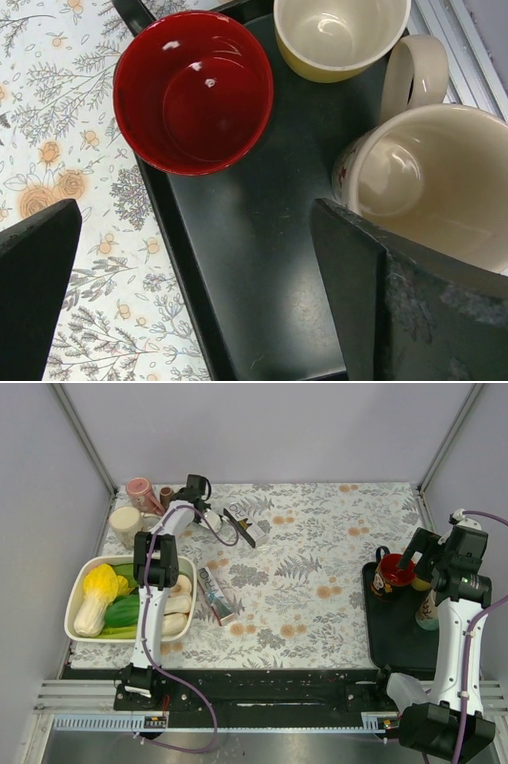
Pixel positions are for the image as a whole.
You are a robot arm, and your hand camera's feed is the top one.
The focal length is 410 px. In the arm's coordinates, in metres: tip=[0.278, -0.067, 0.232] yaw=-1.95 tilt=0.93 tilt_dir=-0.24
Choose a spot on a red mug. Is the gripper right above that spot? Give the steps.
Red mug: pixel (192, 90)
Spot straight below the gripper: (244, 187)
Offset right in the picture ≈ -0.043 m
Offset up in the picture ≈ 0.086 m
Picture right, in the arm's axes = (cos(yaw), sin(yaw)) = (cos(-1.95), sin(-1.95)) = (-0.370, -0.929)
Picture up, in the arm's axes = (-sin(yaw), cos(yaw)) = (0.929, -0.370)
Move = offset right × picture right + offset up × picture up = -0.043 × (-0.370, -0.929) + 0.086 × (0.929, -0.370) = (0.096, 0.008) m
New position = tip + move = (0.278, -0.067) + (0.096, 0.008) = (0.374, -0.059) m
Length of the move = √(0.096² + 0.008²) = 0.096 m
Lined up (within 0.02 m)? 0.096 ≥ 0.02, so no
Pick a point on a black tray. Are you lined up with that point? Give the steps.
Black tray: pixel (247, 248)
Spot straight below the gripper: (244, 187)
Offset right in the picture ≈ 0.001 m
Offset up in the picture ≈ -0.054 m
Picture right, in the arm's axes = (cos(yaw), sin(yaw)) = (cos(-1.95), sin(-1.95)) = (-0.370, -0.929)
Picture up, in the arm's axes = (-sin(yaw), cos(yaw)) = (0.929, -0.370)
Move = offset right × picture right + offset up × picture up = 0.001 × (-0.370, -0.929) + (-0.054) × (0.929, -0.370) = (-0.051, 0.019) m
New position = tip + move = (0.278, -0.067) + (-0.051, 0.019) = (0.227, -0.048) m
Length of the move = √((-0.051)² + 0.019²) = 0.054 m
Lined up (within 0.02 m)? 0.054 ≥ 0.02, so no
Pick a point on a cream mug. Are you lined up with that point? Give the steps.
Cream mug: pixel (447, 181)
Spot straight below the gripper: (244, 187)
Offset right in the picture ≈ 0.149 m
Offset up in the picture ≈ 0.005 m
Picture right, in the arm's axes = (cos(yaw), sin(yaw)) = (cos(-1.95), sin(-1.95)) = (-0.370, -0.929)
Picture up, in the arm's axes = (-sin(yaw), cos(yaw)) = (0.929, -0.370)
Move = offset right × picture right + offset up × picture up = 0.149 × (-0.370, -0.929) + 0.005 × (0.929, -0.370) = (-0.050, -0.140) m
New position = tip + move = (0.278, -0.067) + (-0.050, -0.140) = (0.228, -0.207) m
Length of the move = √((-0.050)² + (-0.140)²) = 0.149 m
Lined up (within 0.02 m)? 0.149 ≥ 0.02, so no
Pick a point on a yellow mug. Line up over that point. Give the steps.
Yellow mug: pixel (341, 8)
Spot straight below the gripper: (244, 187)
Offset right in the picture ≈ 0.081 m
Offset up in the picture ≈ 0.142 m
Picture right, in the arm's axes = (cos(yaw), sin(yaw)) = (cos(-1.95), sin(-1.95)) = (-0.370, -0.929)
Picture up, in the arm's axes = (-sin(yaw), cos(yaw)) = (0.929, -0.370)
Move = offset right × picture right + offset up × picture up = 0.081 × (-0.370, -0.929) + 0.142 × (0.929, -0.370) = (0.102, -0.128) m
New position = tip + move = (0.278, -0.067) + (0.102, -0.128) = (0.380, -0.195) m
Length of the move = √(0.102² + (-0.128)²) = 0.164 m
Lined up before moving (within 0.02 m)? 0.164 ≥ 0.02, so no
